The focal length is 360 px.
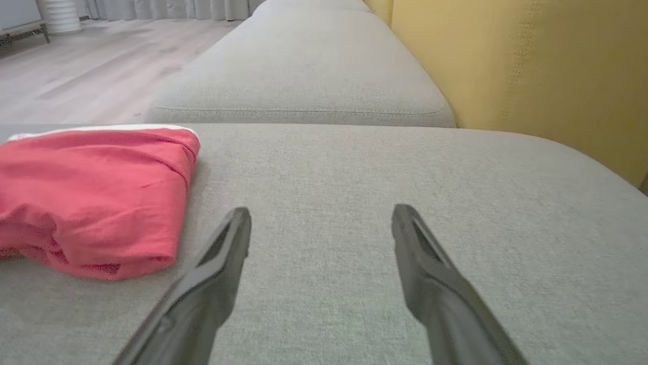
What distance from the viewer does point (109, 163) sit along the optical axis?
0.243 meters

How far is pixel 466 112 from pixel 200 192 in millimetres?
504

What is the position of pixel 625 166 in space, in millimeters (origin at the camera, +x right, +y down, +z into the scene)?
(490, -25, 574)

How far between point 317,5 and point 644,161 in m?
1.346

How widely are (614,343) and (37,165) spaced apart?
362 millimetres

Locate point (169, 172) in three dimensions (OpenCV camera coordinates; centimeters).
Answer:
(-10.9, -0.7, 25.0)

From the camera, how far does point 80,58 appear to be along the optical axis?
2182 mm

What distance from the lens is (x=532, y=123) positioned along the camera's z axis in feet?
1.803

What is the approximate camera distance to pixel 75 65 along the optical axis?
6.773 feet

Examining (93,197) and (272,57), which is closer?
(93,197)

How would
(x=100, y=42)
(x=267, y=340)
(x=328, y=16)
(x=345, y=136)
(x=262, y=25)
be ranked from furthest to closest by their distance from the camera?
(x=100, y=42) → (x=328, y=16) → (x=262, y=25) → (x=345, y=136) → (x=267, y=340)

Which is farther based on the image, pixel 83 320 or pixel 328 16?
pixel 328 16

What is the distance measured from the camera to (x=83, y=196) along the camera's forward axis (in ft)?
0.674

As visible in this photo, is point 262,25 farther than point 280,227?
Yes

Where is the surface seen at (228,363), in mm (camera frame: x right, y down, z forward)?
(-48, 91, 175)

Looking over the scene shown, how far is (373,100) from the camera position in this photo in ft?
1.980

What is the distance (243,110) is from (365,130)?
0.804 feet

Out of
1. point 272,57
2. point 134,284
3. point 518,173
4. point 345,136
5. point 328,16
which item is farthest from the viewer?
point 328,16

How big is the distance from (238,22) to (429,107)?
329.7 cm

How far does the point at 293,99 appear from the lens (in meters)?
0.602

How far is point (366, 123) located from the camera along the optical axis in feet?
1.964

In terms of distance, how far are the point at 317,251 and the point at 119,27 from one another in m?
3.703

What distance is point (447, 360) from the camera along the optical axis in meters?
0.067
